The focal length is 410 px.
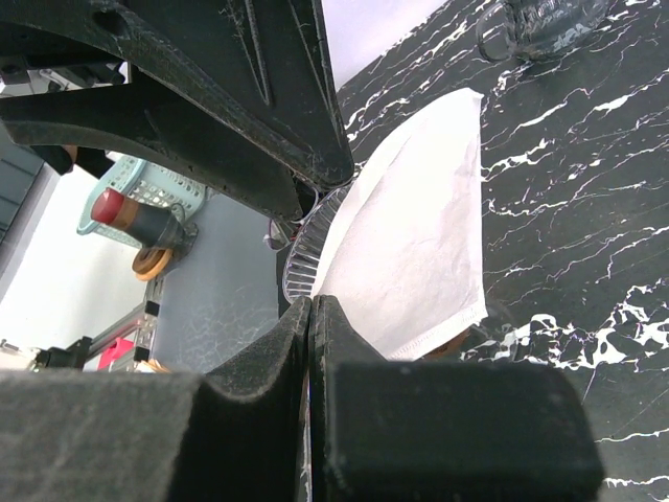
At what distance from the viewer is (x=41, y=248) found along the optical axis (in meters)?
2.045

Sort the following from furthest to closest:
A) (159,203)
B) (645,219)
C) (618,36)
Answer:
(159,203) > (618,36) > (645,219)

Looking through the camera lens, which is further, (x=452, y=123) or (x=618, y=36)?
(x=618, y=36)

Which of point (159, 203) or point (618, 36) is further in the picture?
point (159, 203)

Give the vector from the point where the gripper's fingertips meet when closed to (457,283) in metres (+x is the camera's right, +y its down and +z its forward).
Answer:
(0.058, -0.005, 0.019)

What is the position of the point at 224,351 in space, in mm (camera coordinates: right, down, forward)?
(-178, 155, 657)

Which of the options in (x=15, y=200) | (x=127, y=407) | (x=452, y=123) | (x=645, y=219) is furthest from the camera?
(x=15, y=200)

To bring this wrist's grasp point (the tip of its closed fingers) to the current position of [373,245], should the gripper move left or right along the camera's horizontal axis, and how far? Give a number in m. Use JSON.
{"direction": "right", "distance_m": 0.022}

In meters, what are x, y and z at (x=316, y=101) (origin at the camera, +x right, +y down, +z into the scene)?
(-0.006, -0.050, 0.134)

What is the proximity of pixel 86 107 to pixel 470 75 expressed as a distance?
520 millimetres

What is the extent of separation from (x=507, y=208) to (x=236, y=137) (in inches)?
13.21

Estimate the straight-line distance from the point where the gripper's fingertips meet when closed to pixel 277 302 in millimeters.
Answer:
480

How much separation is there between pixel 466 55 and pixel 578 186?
29.1cm

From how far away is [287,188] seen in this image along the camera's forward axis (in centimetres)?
18.6

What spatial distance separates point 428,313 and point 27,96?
176mm

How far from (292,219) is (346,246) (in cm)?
4.5

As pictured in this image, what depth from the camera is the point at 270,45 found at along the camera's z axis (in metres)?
0.128

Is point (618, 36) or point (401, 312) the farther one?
point (618, 36)

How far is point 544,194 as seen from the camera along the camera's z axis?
0.409 metres

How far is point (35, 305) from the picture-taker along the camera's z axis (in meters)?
1.881

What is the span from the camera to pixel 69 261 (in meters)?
2.078

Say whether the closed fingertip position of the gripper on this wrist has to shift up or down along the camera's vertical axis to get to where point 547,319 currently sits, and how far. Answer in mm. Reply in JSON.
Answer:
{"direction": "down", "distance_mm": 39}

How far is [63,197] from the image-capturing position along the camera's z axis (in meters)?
2.232

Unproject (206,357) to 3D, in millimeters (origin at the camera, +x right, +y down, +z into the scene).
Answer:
(-216, 171, 687)

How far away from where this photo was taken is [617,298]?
32.7 cm

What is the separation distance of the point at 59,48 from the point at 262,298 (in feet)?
1.733

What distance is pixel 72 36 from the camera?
107mm
